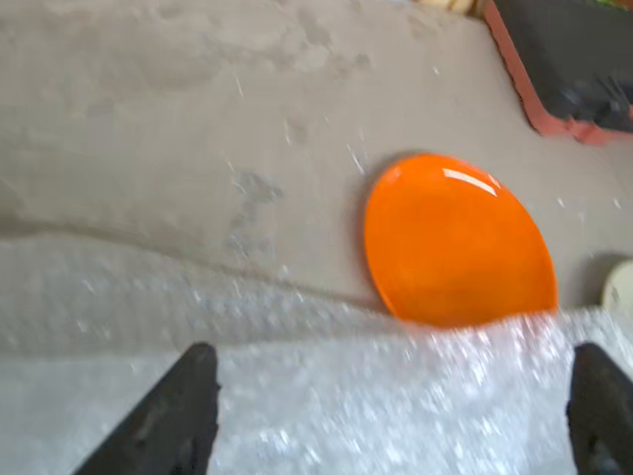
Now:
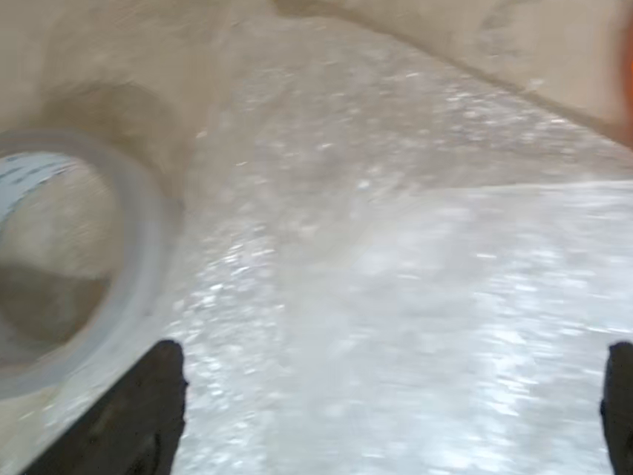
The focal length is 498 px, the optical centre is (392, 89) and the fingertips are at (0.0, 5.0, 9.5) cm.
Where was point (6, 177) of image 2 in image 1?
out of view
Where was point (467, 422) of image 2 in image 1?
out of view
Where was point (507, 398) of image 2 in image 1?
out of view
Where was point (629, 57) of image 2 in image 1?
[359, 234]
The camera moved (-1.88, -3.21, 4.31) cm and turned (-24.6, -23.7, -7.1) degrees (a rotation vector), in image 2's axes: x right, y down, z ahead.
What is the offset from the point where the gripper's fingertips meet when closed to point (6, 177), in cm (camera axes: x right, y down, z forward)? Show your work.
Match in image 1: out of view, so can't triangulate
Depth by eye ~ 21.5 cm
Right of the camera ~ -16.7 cm
Down from the camera ~ 3.6 cm
Offset = (right, down, depth) - fingertips = (-16.7, 3.6, 21.5) - (0.0, 5.0, 9.5) = (-16.7, -1.4, 12.0) cm
Between the fingers? no
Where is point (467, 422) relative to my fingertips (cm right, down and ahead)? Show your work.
Match in image 1: out of view, so can't triangulate
Depth by eye ~ 23.3 cm
Right of the camera ~ 3.5 cm
Down from the camera ~ 14.6 cm
Offset = (right, down, depth) - fingertips = (3.5, 14.6, 23.3) - (0.0, 5.0, 9.5) = (3.5, 9.6, 13.8) cm
Between the fingers? no
